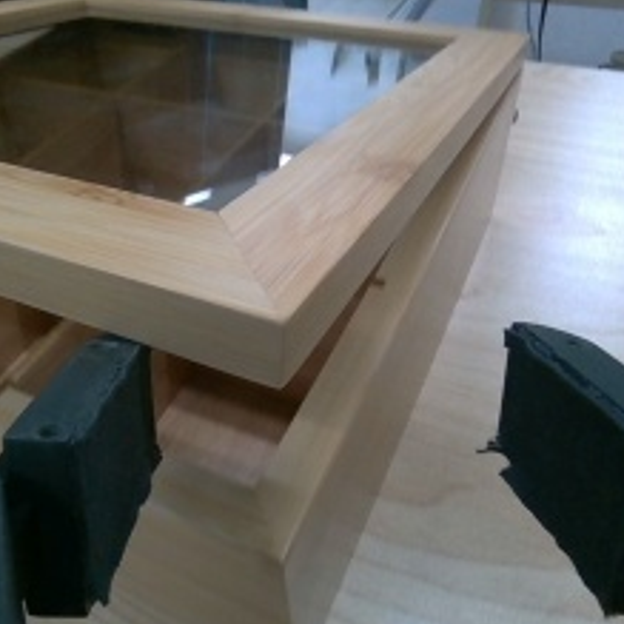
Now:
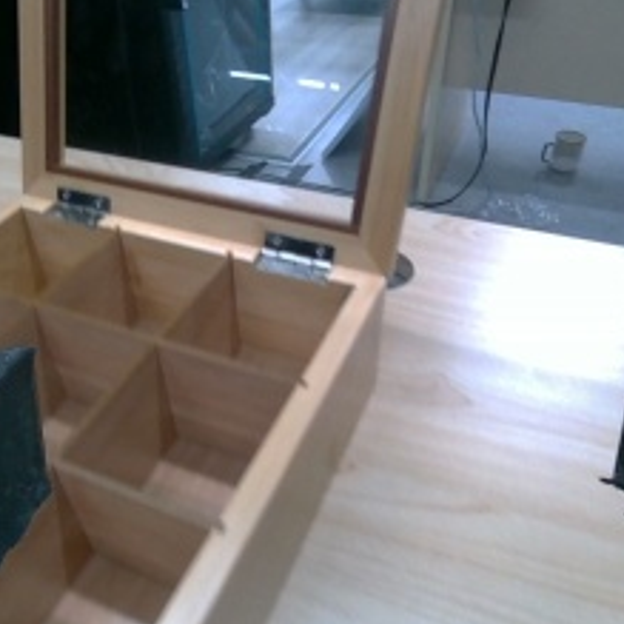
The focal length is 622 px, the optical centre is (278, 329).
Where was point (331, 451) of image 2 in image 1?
[461, 263]
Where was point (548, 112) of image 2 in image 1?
[602, 36]
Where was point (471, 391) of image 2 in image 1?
[601, 222]
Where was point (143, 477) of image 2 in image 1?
hidden
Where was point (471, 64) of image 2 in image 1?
out of view
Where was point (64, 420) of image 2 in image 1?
hidden
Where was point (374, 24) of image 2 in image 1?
out of view
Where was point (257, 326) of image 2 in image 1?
hidden
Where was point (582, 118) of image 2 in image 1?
out of view
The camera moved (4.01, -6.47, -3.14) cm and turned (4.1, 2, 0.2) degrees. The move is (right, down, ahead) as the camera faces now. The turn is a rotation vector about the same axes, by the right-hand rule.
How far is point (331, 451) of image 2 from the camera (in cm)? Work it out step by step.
Same point in image 1: (461, 263)
Lens distortion: small
With the camera's turn undone = (461, 263) rotated by (-4.1, -2, -0.2) degrees = (437, 308)
Parallax in y = 308 - 451 = -143 px
Pixels from centre = 308 - 329 = -21 px
Depth = (focal length · move down - pixels from centre · move ahead) / parallax = (622 · (-6.47) - (-21) · (-3.14)) / (-143) = (-4024.34 - 65.94) / (-143) = -4090.28 / (-143) = 28.6 cm
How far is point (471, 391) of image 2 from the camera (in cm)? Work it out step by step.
Same point in image 1: (601, 222)
Lens distortion: small
With the camera's turn undone = (601, 222) rotated by (-4.1, -2, -0.2) degrees = (571, 268)
Parallax in y = 268 - 391 = -123 px
Pixels from centre = 268 - 329 = -61 px
Depth = (focal length · move down - pixels from centre · move ahead) / parallax = (622 · (-6.47) - (-61) · (-3.14)) / (-123) = (-4024.34 - 191.54) / (-123) = -4215.88 / (-123) = 34.3 cm
